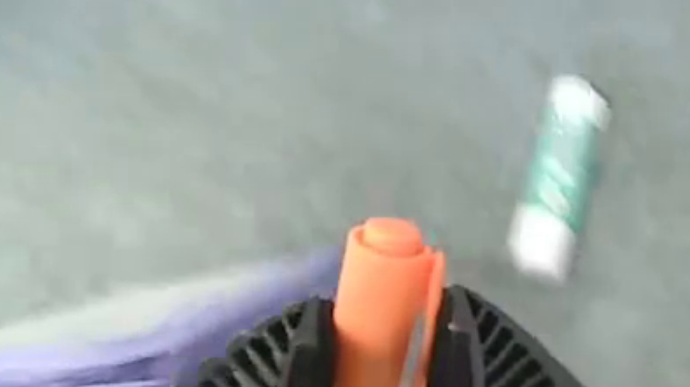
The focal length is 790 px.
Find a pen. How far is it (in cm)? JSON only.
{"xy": [393, 272], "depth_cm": 12.2}
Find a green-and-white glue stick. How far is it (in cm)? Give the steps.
Location: (549, 219)
Opposite edges: (531, 169), (591, 186)
Span in pixels = sqrt((591 - 531)**2 + (186 - 169)**2) = 62 px
Actual span ~ 2.9 cm
Depth = focal length * actual span / span in pixels = 790 * 2.9 / 62 = 37.0 cm
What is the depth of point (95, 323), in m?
0.397
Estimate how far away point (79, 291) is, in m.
0.409
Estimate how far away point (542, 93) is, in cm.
38.3
